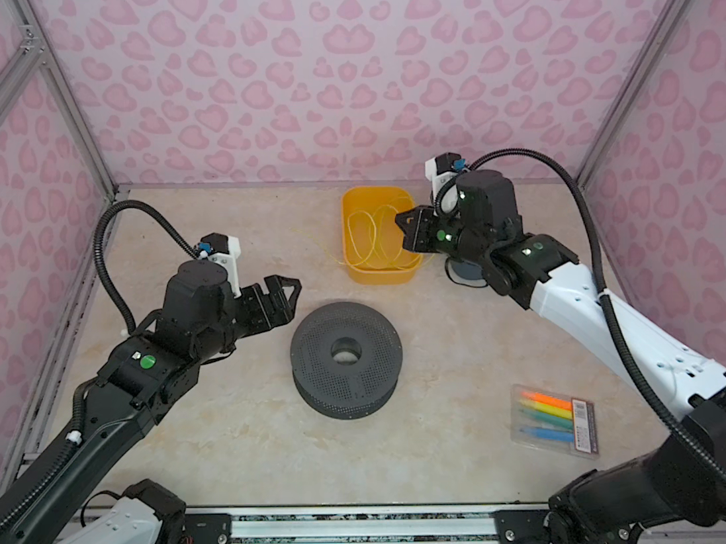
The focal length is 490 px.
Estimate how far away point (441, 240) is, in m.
0.689
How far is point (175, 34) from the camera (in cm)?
96.8
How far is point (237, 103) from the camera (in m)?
1.088
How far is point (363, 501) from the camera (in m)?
0.786
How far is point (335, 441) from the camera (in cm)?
84.6
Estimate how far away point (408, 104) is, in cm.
110.0
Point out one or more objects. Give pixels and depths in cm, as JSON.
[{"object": "dark grey cable spool", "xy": [345, 365], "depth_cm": 86.2}, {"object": "aluminium base rail", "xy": [402, 535], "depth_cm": 76.3}]
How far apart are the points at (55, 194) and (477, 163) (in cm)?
85.6
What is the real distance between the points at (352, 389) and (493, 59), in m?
0.712
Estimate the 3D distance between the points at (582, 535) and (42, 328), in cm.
98.9
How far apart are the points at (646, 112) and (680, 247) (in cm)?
29.1
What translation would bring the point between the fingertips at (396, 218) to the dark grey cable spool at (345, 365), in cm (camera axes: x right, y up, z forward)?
-8.0, -25.6, 5.5
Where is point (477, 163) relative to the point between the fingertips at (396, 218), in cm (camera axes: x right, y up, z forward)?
9.7, 7.5, -10.9
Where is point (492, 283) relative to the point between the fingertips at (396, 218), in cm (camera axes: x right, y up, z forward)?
8.3, -8.3, -20.8
